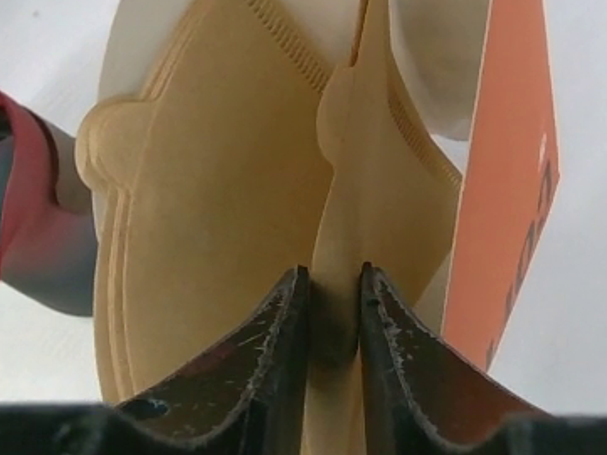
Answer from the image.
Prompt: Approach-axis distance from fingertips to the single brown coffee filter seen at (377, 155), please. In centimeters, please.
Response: 3 cm ahead.

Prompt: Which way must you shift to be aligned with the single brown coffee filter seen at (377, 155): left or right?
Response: Easy: right.

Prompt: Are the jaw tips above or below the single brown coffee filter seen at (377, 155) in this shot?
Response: In the shot, the jaw tips are below the single brown coffee filter seen at (377, 155).

